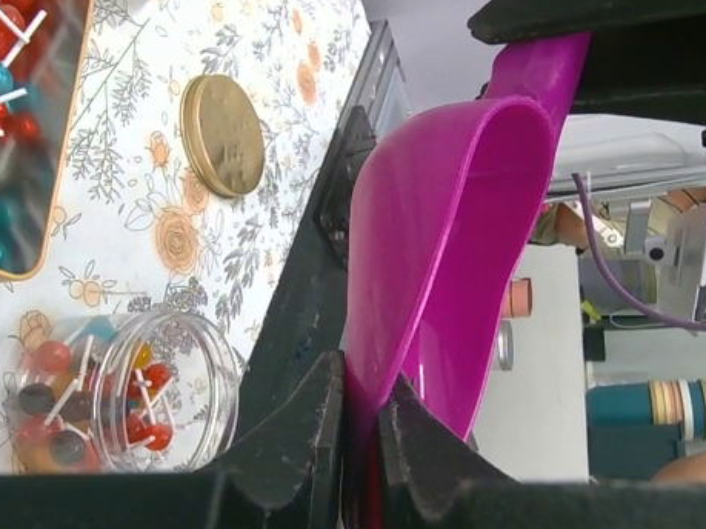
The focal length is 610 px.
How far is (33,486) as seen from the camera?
33mm

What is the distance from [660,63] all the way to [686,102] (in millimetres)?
16

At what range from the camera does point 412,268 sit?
0.123 meters

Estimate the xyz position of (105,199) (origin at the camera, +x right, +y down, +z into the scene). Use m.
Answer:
(-0.131, -0.034, 0.323)

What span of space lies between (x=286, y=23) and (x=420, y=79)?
1.183ft

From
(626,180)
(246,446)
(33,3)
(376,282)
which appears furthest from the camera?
(626,180)

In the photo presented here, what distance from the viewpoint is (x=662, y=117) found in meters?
0.208

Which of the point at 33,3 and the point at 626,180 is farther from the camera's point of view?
the point at 626,180

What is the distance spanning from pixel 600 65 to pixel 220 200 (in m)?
0.279

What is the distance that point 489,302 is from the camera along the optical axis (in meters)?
0.172

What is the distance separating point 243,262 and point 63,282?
0.534ft

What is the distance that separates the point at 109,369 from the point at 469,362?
0.180 meters

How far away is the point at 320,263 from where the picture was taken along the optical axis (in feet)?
1.849

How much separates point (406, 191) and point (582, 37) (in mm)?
100

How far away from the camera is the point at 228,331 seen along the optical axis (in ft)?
1.365

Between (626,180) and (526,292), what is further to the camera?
(526,292)

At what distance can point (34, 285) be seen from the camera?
27.6cm

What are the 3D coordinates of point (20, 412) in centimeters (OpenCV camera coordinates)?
(-14.3, 6.4, 25.7)

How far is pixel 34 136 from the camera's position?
0.827 ft

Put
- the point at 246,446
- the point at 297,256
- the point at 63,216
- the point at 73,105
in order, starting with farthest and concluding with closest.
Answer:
the point at 297,256 > the point at 63,216 > the point at 73,105 > the point at 246,446

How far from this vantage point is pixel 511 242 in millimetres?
180

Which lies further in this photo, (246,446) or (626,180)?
(626,180)

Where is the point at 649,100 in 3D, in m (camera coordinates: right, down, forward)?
(0.099, -0.054, 0.200)
